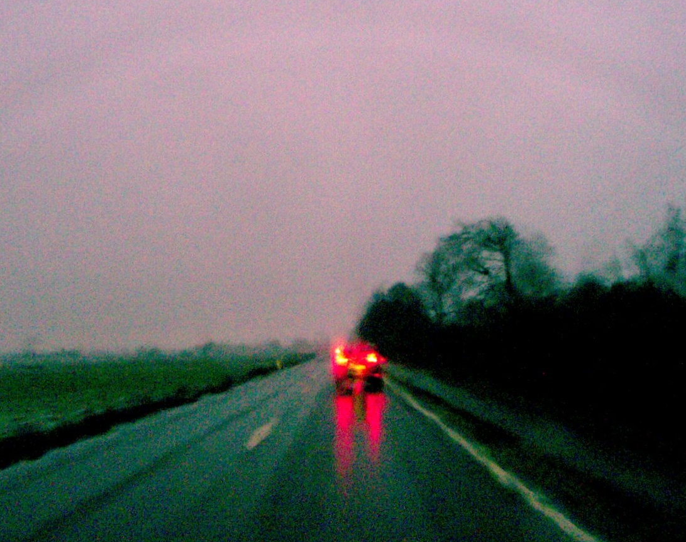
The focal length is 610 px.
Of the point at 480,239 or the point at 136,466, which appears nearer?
the point at 136,466

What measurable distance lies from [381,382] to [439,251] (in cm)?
2198

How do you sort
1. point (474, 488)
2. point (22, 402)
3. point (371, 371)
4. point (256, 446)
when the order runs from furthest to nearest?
point (22, 402)
point (371, 371)
point (256, 446)
point (474, 488)

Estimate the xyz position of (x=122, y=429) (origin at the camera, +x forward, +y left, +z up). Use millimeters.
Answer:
(12966, 4811, -3426)

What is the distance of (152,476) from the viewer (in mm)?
7543

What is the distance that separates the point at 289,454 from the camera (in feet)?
28.1

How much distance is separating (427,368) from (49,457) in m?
36.1

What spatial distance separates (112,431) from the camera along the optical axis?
1278 centimetres

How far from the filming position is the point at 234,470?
7.53 meters

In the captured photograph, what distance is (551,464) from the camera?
27.0ft

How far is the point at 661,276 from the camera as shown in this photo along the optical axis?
172 feet

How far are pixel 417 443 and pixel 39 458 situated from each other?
6.16m

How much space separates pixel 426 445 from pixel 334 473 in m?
2.61

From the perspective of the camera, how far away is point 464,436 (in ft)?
32.6

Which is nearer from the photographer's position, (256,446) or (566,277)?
(256,446)

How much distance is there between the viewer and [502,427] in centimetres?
1121

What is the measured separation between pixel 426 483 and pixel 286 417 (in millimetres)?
6887

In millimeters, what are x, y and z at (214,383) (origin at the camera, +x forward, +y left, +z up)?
(30796, 6655, -5763)

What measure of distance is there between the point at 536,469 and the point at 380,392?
14.1m

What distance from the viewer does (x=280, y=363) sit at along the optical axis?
5269 centimetres

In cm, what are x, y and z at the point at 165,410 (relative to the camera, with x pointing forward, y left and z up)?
(1809, 538, -420)

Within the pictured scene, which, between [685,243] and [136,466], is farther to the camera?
[685,243]

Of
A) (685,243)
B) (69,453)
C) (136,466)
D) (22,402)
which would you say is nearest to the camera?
(136,466)
